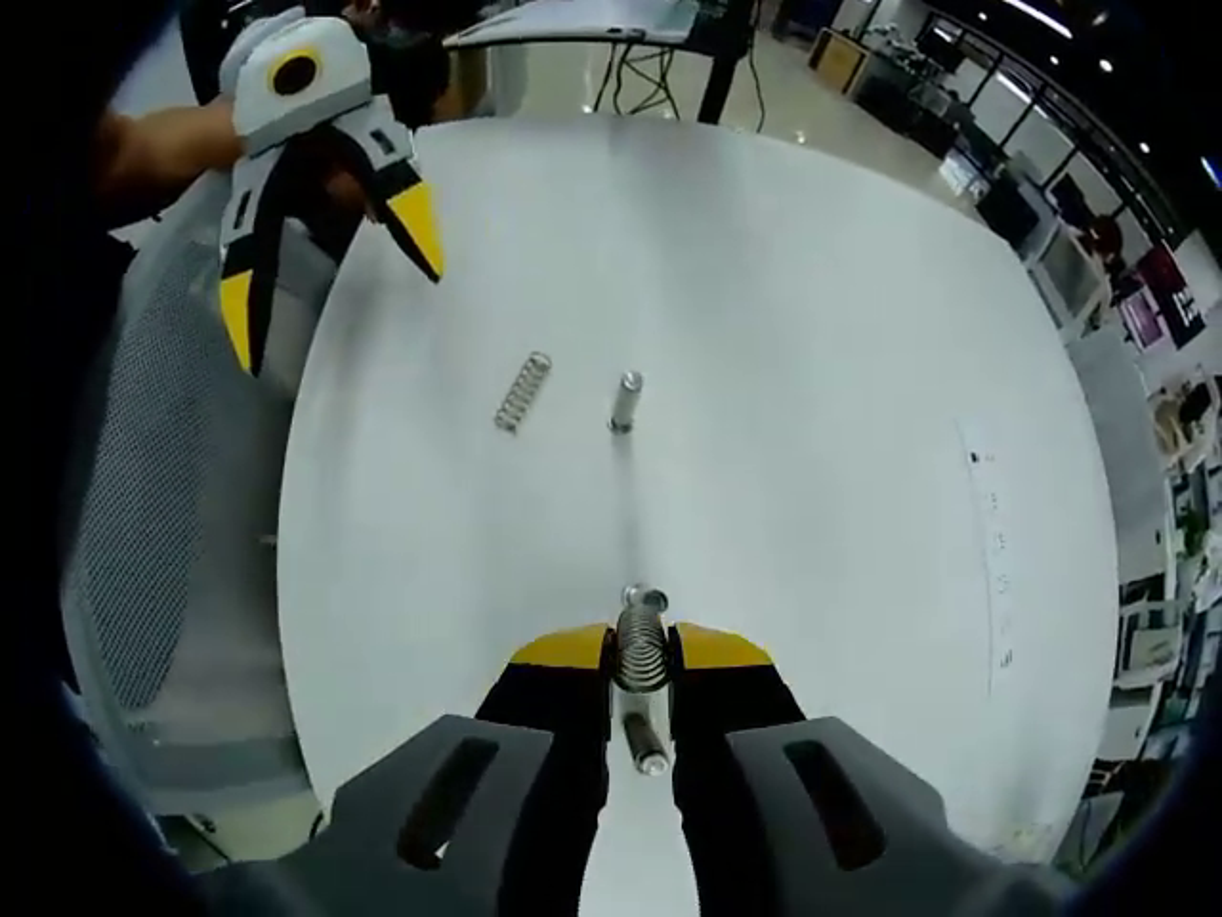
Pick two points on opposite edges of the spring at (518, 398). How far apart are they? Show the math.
Physical span ≈ 5.4 cm
Endpoints: (503, 428), (543, 353)
Span in the image = √((543 - 503)² + (428 - 353)²) = 85 px
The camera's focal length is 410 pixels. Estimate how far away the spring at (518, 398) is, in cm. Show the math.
Depth = focal length · physical span / span in the image = 410 · 5.4 / 85 = 26.0 cm
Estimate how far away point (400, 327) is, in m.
0.25
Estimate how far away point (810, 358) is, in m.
0.29
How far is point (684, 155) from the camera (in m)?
0.37
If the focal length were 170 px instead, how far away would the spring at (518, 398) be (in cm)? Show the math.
Depth = focal length · physical span / span in the image = 170 · 5.4 / 85 = 10.8 cm
